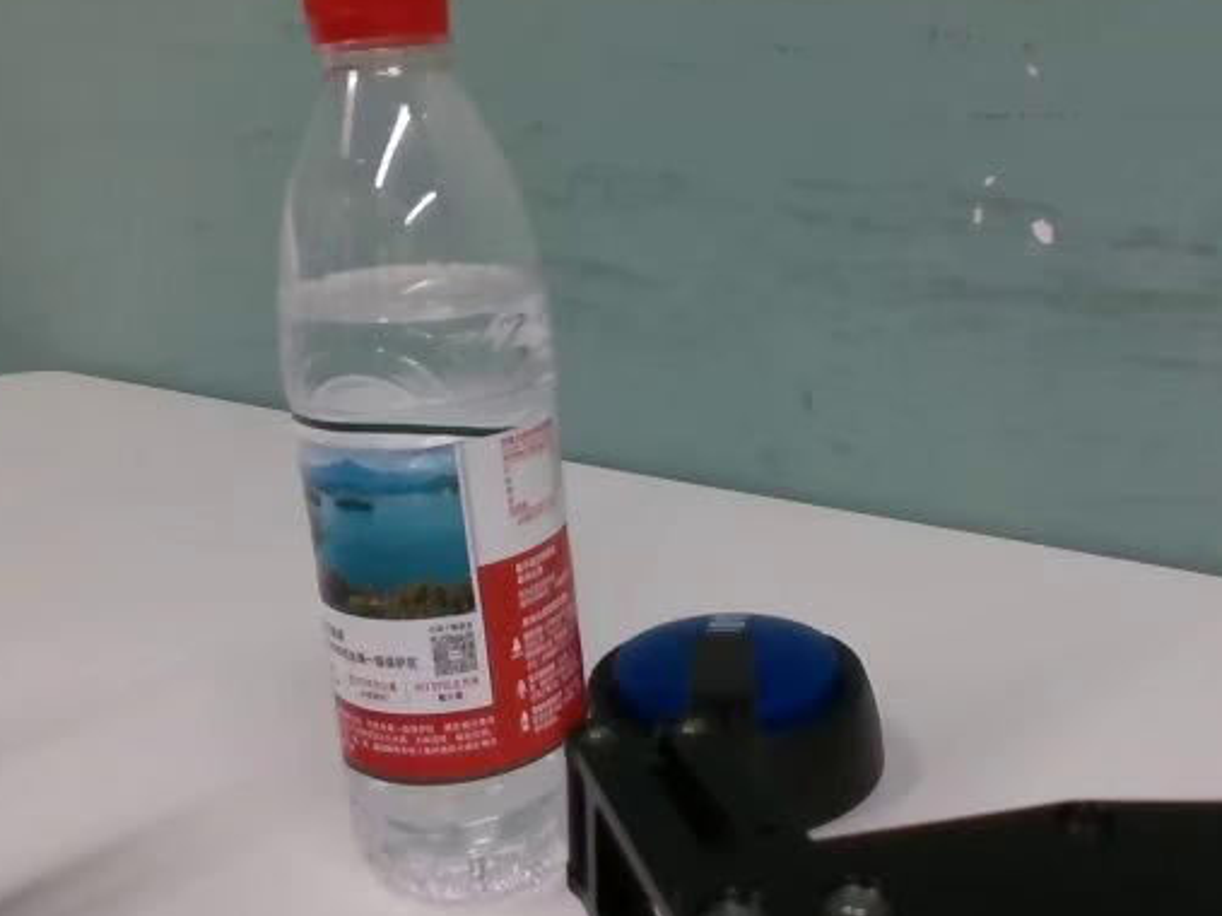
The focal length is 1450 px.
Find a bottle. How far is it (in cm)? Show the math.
Position in the image: (413, 321)
Endpoints: (300, 439), (556, 409)
Apparent size = √((556 - 300)² + (439 - 409)²) = 258 px
Physical size ≈ 5.9 cm
Depth = focal length × physical size / apparent size = 1450 × 5.9 / 258 = 33.2 cm
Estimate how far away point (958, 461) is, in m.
0.594
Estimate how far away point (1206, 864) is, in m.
0.116
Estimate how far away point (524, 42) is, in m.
0.671
